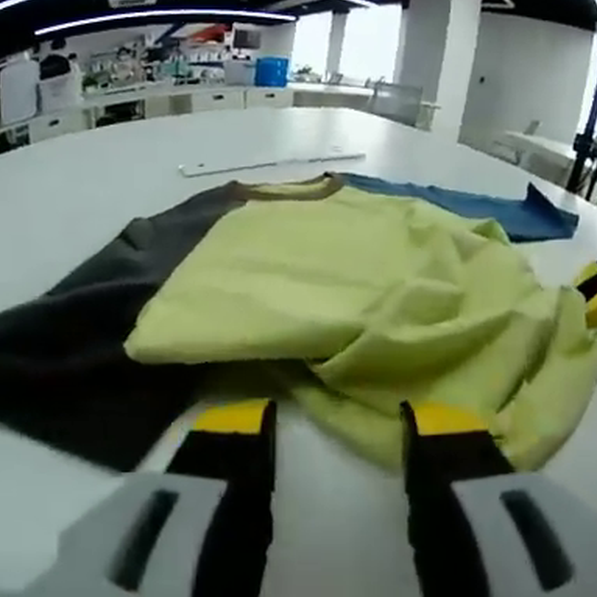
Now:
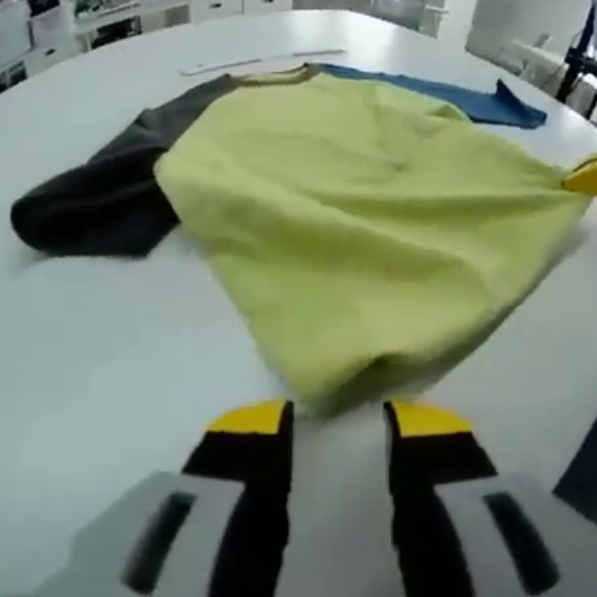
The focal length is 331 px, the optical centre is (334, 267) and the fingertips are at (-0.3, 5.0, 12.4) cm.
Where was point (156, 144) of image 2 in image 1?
[145, 276]
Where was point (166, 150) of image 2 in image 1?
[158, 286]
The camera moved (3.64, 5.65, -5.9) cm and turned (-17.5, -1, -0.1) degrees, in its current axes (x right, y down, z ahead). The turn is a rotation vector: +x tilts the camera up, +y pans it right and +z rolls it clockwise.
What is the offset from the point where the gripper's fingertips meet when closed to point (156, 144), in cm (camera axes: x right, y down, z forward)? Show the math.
Same point in image 1: (145, 276)
Lens distortion: too large to triangulate
Depth by eye ≈ 23.7 cm
Right of the camera ≈ -15.1 cm
Down from the camera ≈ -10.5 cm
Offset = (right, down, depth) - fingertips = (-15.1, -10.5, 23.7) - (-0.3, 5.0, 12.4) = (-14.8, -15.5, 11.3) cm
Would closing now pinch that exact spot? no
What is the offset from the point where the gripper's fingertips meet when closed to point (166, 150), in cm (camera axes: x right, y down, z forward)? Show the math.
Same point in image 1: (158, 286)
Lens distortion: too large to triangulate
Depth by eye ≈ 23.2 cm
Right of the camera ≈ -13.8 cm
Down from the camera ≈ -9.6 cm
Offset = (right, down, depth) - fingertips = (-13.8, -9.6, 23.2) - (-0.3, 5.0, 12.4) = (-13.5, -14.6, 10.8) cm
Would closing now pinch that exact spot? no
